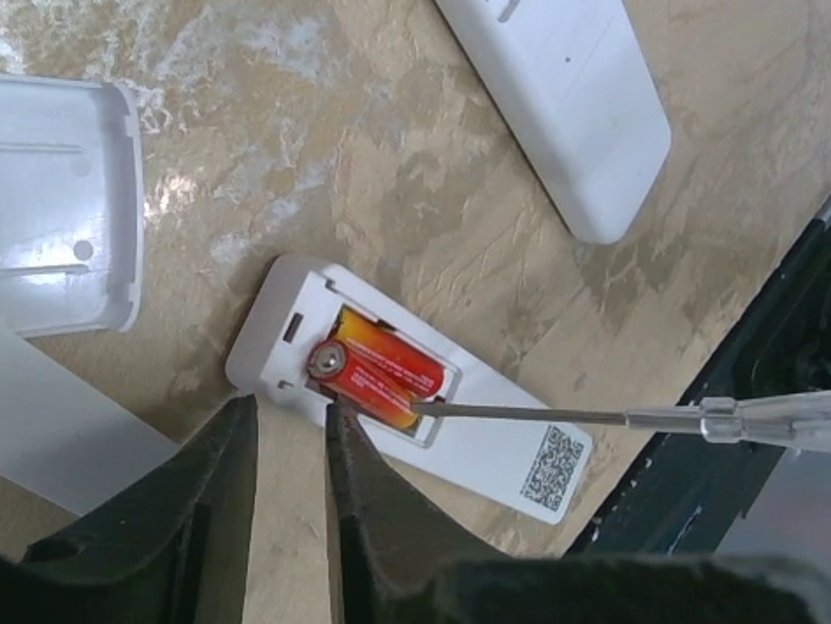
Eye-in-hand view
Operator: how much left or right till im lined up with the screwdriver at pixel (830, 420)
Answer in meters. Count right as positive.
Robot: 0.108
